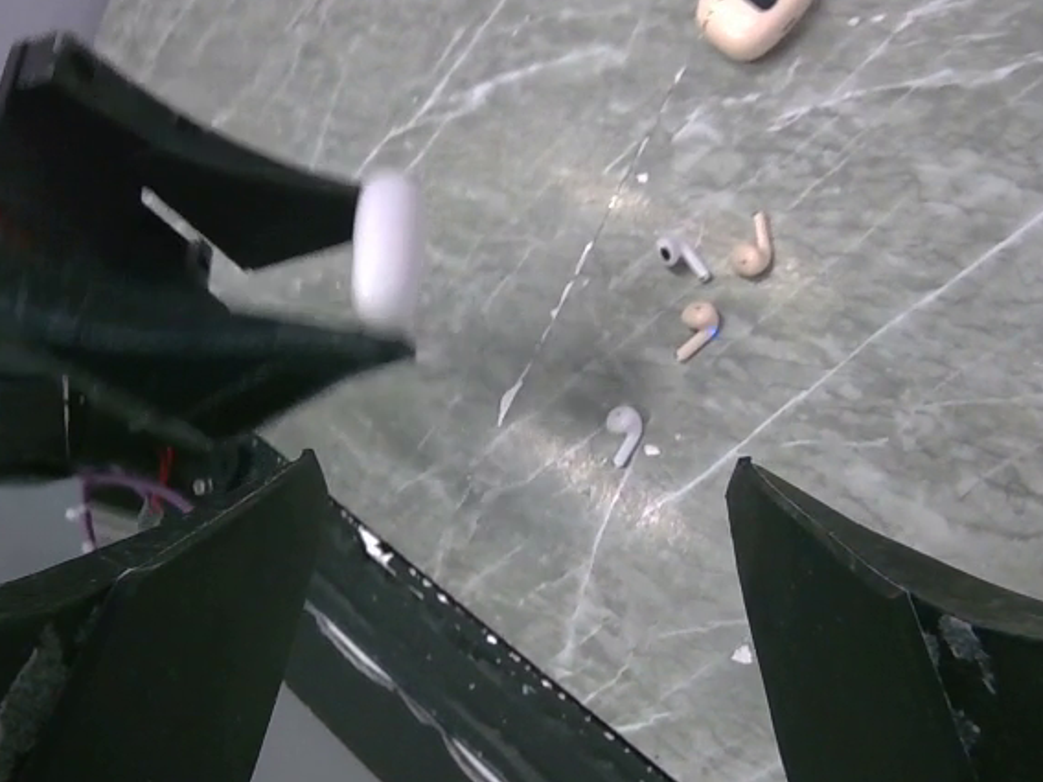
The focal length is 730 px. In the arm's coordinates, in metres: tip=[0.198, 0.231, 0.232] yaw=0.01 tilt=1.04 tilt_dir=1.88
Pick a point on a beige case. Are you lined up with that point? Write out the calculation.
Beige case: pixel (745, 28)
Going straight down, the gripper lands at: (753, 464)
Offset right in the image ≈ 0.008 m
Offset up in the image ≈ 0.205 m
Image right, in the arm's axes = (cos(yaw), sin(yaw)) = (cos(0.01), sin(0.01)) = (1.000, 0.010)
Image up, in the arm's axes = (-sin(yaw), cos(yaw)) = (-0.010, 1.000)
Move = offset right * image right + offset up * image up = 0.008 * (1.000, 0.010) + 0.205 * (-0.010, 1.000) = (0.006, 0.205) m
Target = tip + move = (0.198, 0.231) + (0.006, 0.205) = (0.204, 0.436) m
Length of the move = sqrt(0.006^2 + 0.205^2) = 0.205 m
Lined up (within 0.02 m)? 0.205 >= 0.02, so no
